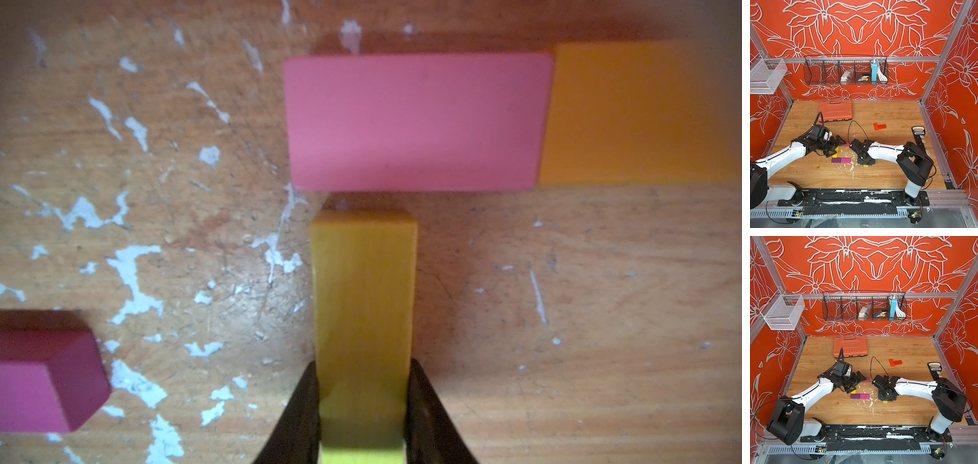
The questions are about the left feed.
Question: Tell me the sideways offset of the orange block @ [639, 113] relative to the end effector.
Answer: 7 centimetres right

